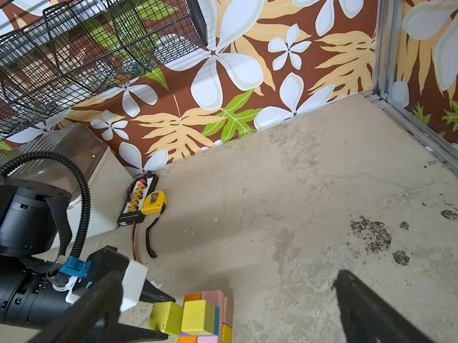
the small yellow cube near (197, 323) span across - 4 cm.
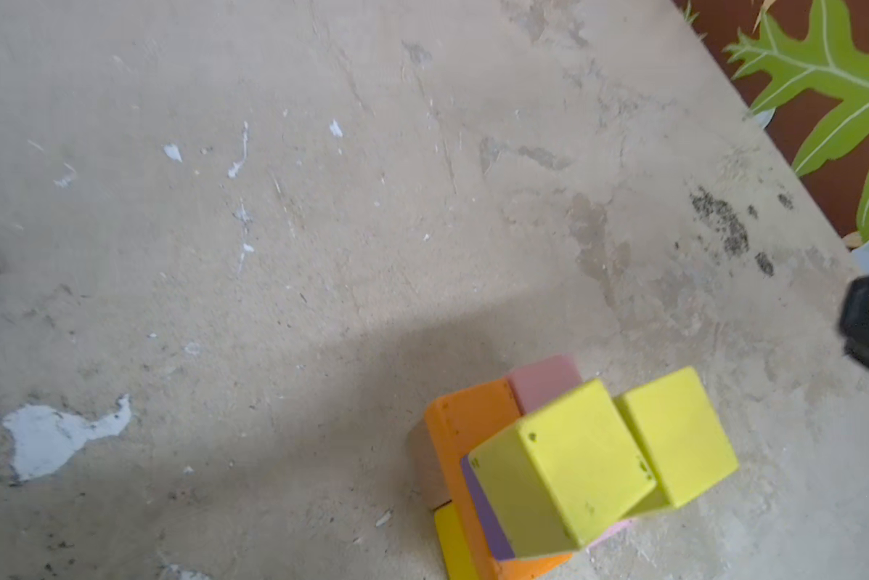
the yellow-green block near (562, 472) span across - 4 cm.
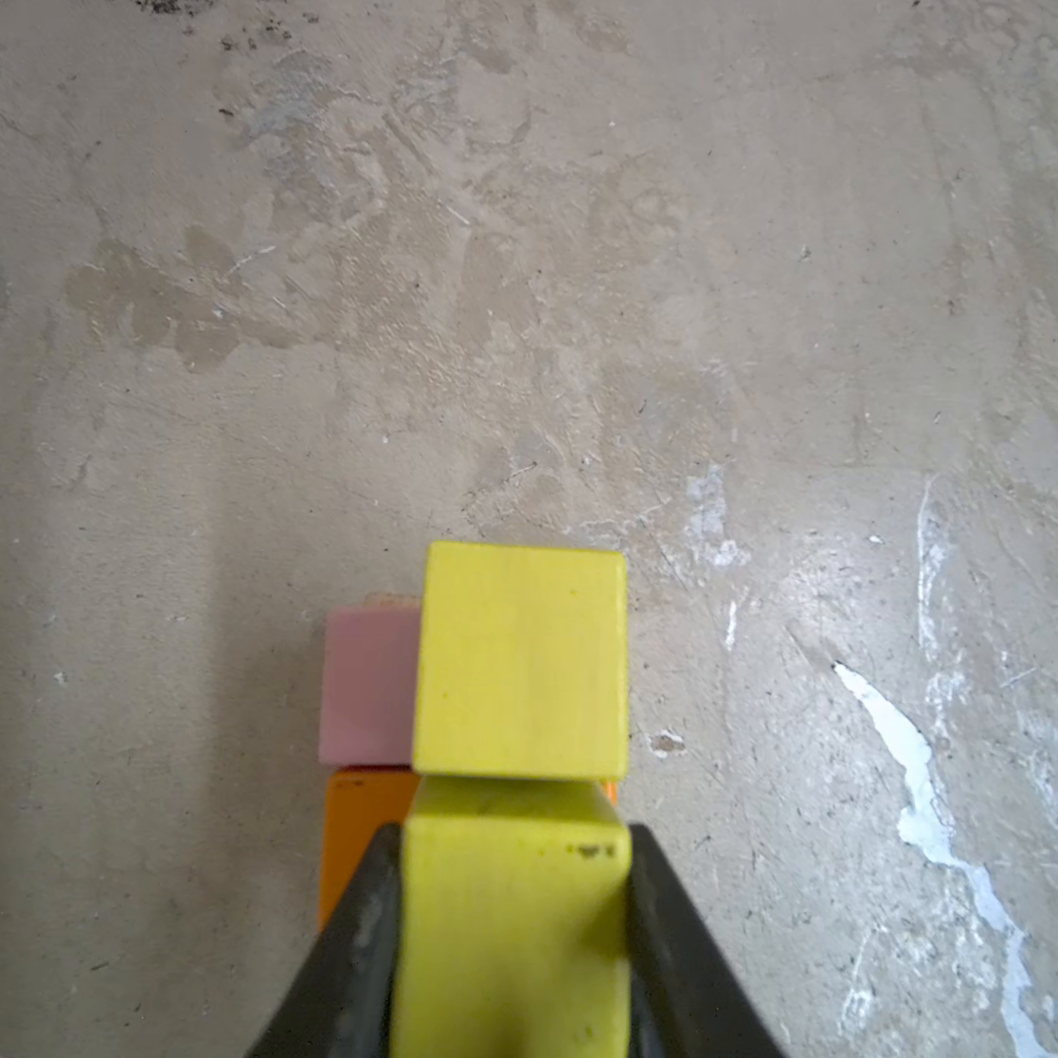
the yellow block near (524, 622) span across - 3 cm.
